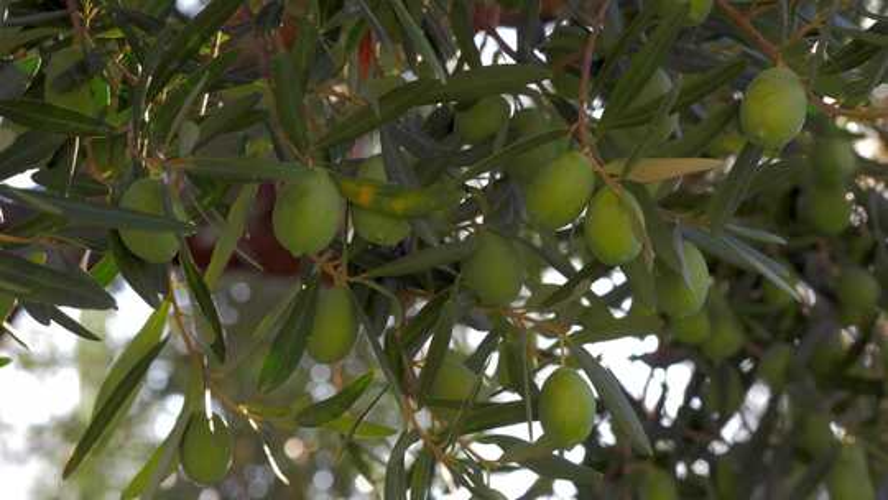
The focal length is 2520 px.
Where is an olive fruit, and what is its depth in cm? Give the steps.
Pixel: (308, 212)
Edge pixels: (293, 254), (323, 170)
Apparent span = √((323 - 293)² + (254 - 170)²) = 89 px
Real span ≈ 2.3 cm
Distance from the camera = focal length · real span / apparent span = 2520 · 2.3 / 89 = 65.1 cm
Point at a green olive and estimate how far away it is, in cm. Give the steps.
Pixel: (375, 219)
Edge pixels: (367, 160), (385, 245)
Apparent span = √((385 - 367)² + (245 - 160)²) = 87 px
Real span ≈ 2.3 cm
Distance from the camera = focal length · real span / apparent span = 2520 · 2.3 / 87 = 66.6 cm
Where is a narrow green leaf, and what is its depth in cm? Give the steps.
Pixel: (240, 168)
Edge pixels: (168, 163), (305, 171)
Apparent span = √((305 - 168)² + (171 - 163)²) = 137 px
Real span ≈ 3.6 cm
Distance from the camera = focal length · real span / apparent span = 2520 · 3.6 / 137 = 66.2 cm
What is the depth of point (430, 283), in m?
0.76
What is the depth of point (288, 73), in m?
0.67
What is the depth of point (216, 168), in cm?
66.2
